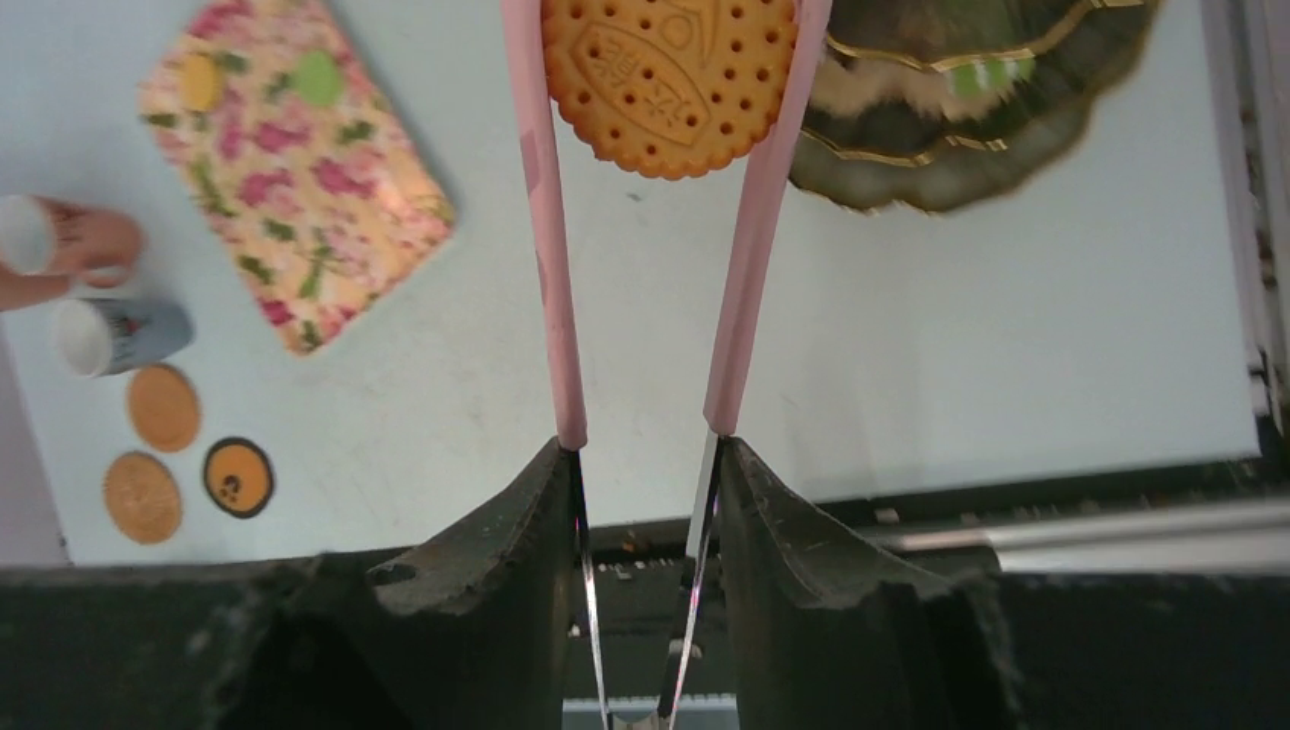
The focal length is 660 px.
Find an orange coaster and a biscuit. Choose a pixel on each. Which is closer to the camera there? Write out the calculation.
Orange coaster: pixel (140, 493), depth ≈ 68.0 cm
Biscuit: pixel (665, 67), depth ≈ 11.2 cm
Compare the depths: 11.2 < 68.0
Answer: biscuit
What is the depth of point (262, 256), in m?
0.59
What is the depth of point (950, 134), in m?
0.41
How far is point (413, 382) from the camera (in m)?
0.57
